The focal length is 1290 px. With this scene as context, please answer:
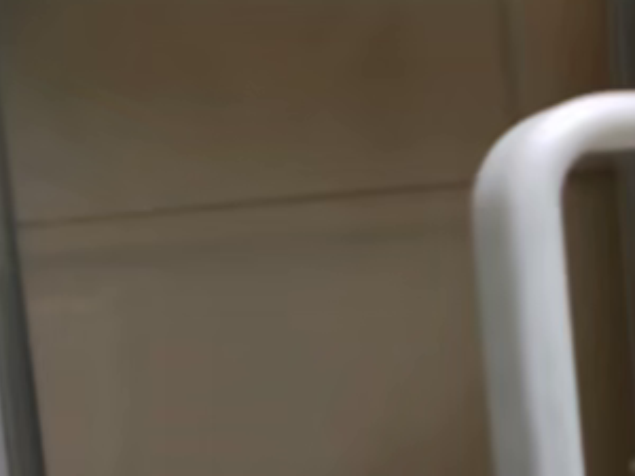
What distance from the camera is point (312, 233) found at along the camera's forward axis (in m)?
0.364

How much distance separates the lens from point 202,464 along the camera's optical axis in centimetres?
35.1

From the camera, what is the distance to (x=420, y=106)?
37.6cm

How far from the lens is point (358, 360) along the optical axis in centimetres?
36.6

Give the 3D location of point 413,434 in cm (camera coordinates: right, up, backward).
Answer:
(2.8, -5.7, -36.9)

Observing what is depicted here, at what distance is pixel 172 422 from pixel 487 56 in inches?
5.54

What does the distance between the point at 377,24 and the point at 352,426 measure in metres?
0.115

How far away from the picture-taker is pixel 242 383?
35.5 cm

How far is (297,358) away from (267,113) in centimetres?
6.9

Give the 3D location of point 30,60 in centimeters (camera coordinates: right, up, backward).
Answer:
(-7.3, 4.5, -34.5)

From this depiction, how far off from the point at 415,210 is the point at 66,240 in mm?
98

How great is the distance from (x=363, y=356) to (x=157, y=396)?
0.193 ft

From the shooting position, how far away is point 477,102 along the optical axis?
1.250 feet

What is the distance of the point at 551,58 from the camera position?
38.8cm

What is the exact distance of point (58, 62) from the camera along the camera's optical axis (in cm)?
34.7

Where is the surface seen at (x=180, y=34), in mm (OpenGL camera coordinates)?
(-36, 55, -357)

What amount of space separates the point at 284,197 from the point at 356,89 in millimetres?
38

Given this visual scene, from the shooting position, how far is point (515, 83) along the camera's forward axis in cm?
38.4
